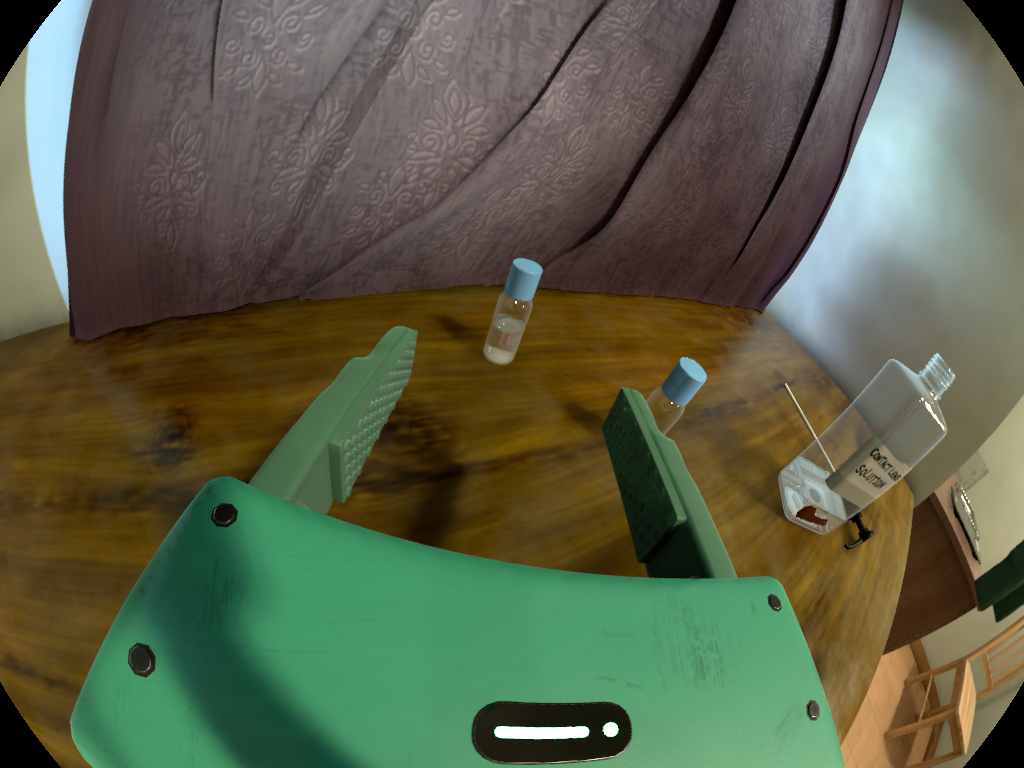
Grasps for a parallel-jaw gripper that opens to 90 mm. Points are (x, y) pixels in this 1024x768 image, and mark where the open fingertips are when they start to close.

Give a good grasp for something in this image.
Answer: [[645, 380], [693, 419]]

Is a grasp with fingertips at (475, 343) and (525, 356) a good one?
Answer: Yes

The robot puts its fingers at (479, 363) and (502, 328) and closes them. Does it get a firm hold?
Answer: Yes

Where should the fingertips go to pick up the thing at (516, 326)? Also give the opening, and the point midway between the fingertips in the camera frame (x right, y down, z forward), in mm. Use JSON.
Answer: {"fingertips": [[474, 339], [527, 357]], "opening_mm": 48, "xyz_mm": [-10, -31, 305]}

